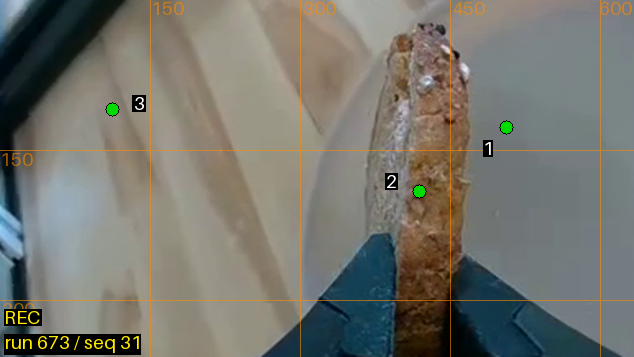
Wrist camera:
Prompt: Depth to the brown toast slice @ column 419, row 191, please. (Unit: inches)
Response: 3.5

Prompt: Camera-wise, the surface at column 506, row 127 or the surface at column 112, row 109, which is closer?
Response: surface at column 506, row 127

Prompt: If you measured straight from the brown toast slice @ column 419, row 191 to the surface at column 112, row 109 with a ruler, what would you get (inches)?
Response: 12.3

